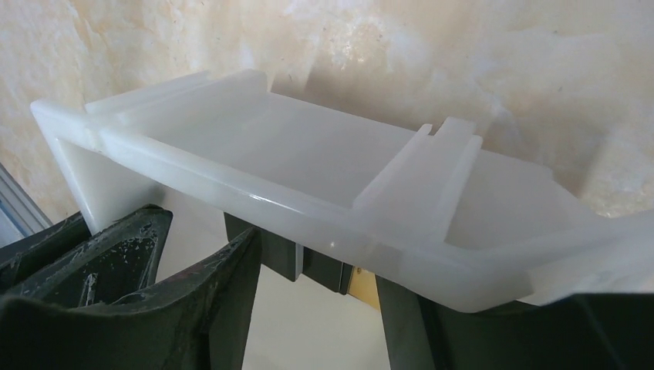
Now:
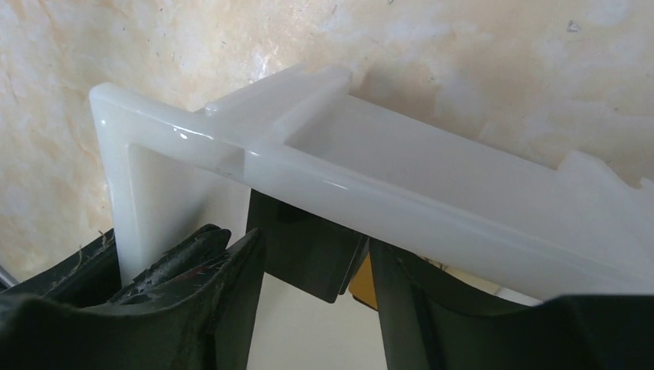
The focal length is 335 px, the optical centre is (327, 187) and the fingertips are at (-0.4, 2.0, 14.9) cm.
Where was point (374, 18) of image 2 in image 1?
out of view
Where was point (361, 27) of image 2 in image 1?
[317, 3]
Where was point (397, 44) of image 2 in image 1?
[347, 11]
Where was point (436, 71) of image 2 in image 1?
[383, 28]
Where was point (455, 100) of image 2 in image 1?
[403, 54]
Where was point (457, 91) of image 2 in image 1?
[404, 44]
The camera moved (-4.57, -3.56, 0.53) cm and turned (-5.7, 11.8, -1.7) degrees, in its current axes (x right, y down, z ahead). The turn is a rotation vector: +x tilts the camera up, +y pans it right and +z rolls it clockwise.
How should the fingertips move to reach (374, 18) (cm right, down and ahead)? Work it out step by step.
In image 1: out of view, so can't triangulate
Depth by eye ≈ 13.2 cm
Right of the camera = (x − centre x) × depth ÷ focal length = (374 − 327) × 13.2 ÷ 335 = 1.9 cm
Down from the camera = (y − centre y) × depth ÷ focal length = (18 − 187) × 13.2 ÷ 335 = -6.7 cm
From the fingertips = (right, down, depth) − fingertips = (1.9, -6.7, 13.2) − (-0.4, 2.0, 14.9) = (2.3, -8.7, -1.7) cm
Between the fingers? no
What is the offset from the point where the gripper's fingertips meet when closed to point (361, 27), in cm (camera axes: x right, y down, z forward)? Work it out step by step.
In image 1: (317, 3)
Lens distortion: small
Without the rotation = (317, 3) rotated by (5.7, -11.8, 1.7) degrees = (250, -50)
Shift in x = 250 − 361 = -111 px
Pixels from centre = 250 − 327 = -77 px
Depth = (focal length × move right − pixels from centre × move ahead) ÷ shift = (335 × (-4.57) − (-77) × 0.53) ÷ (-111) = (-1530.95 − (-40.81)) ÷ (-111) = -1490.14 ÷ (-111) = 13.4 cm
Right of the camera = (x − centre x) × depth ÷ focal length = (361 − 327) × 13.4 ÷ 335 = 1.4 cm
Down from the camera = (y − centre y) × depth ÷ focal length = (27 − 187) × 13.4 ÷ 335 = -6.4 cm
From the fingertips = (right, down, depth) − fingertips = (1.4, -6.4, 13.4) − (-0.4, 2.0, 14.9) = (1.8, -8.4, -1.5) cm
Between the fingers? no
